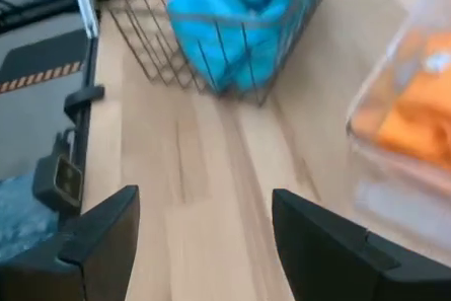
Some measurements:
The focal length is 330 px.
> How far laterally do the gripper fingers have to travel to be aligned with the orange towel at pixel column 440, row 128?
Right: 18.8 centimeters.
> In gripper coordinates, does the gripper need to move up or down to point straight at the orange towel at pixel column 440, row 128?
Down.
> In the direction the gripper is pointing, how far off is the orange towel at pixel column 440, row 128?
Approx. 13.8 centimeters.
